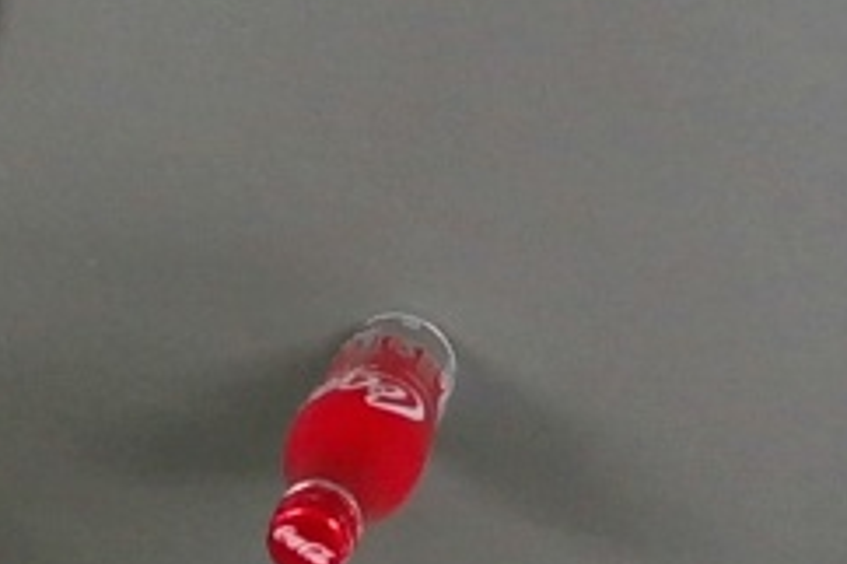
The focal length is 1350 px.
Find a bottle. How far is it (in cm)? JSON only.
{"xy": [362, 436], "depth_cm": 49.1}
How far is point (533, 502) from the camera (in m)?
0.633
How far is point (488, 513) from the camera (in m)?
0.636
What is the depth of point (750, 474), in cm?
62.6
